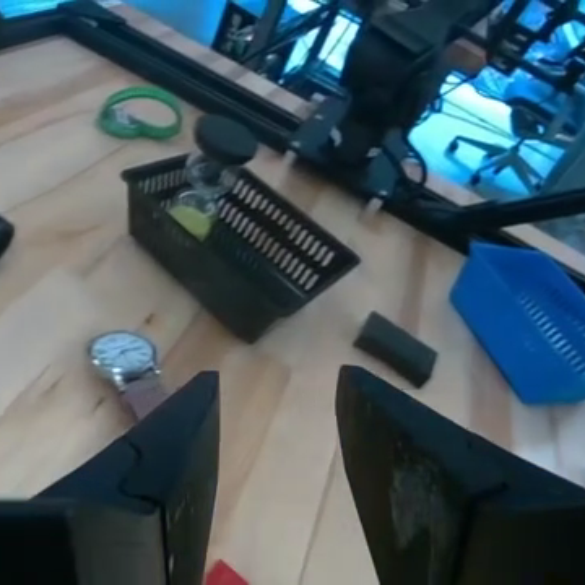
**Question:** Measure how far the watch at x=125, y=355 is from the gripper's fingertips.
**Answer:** 8.2 inches.

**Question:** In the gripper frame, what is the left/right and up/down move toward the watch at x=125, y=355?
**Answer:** 2.9 inches left, 3.1 inches down.

